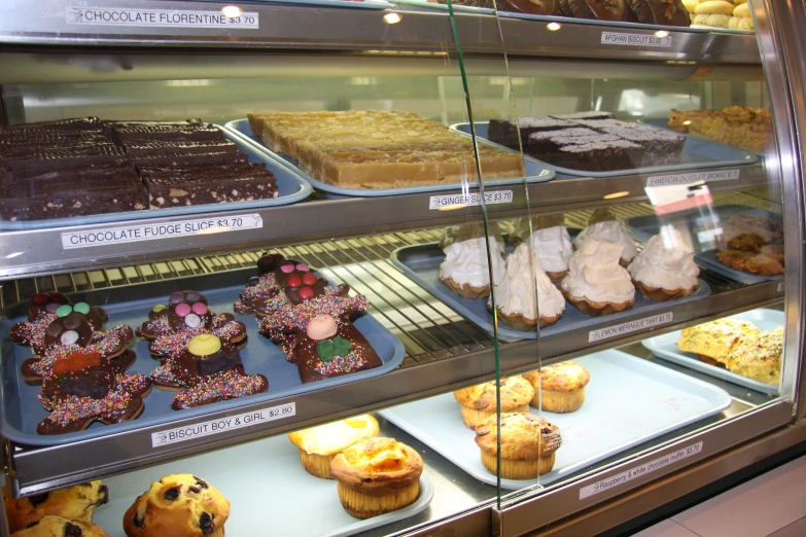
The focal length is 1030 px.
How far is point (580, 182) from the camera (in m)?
0.918
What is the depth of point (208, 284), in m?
1.022
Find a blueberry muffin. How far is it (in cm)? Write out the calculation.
Position in the image: (61, 528)
Opposite edges: (11, 534), (104, 531)
Size in pixels = √((104 - 11)² + (534 - 531)²) = 93 px
Actual size ≈ 7.3 cm
Distance = focal length · actual size / size in pixels = 1030 · 7.3 / 93 = 80.8 cm
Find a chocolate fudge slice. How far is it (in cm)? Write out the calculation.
Position in the image: (207, 184)
Opposite edges: (146, 186), (276, 181)
Size in pixels = √((276 - 146)² + (186 - 181)²) = 130 px
Actual size ≈ 9.9 cm
Distance = focal length · actual size / size in pixels = 1030 · 9.9 / 130 = 78.4 cm
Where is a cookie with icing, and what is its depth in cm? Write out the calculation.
Position in the image: (206, 372)
Opposite edges: (153, 370), (265, 377)
Size in pixels = √((265 - 153)² + (377 - 370)²) = 112 px
Actual size ≈ 9.0 cm
Distance = focal length · actual size / size in pixels = 1030 · 9.0 / 112 = 82.8 cm
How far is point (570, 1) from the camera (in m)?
0.938
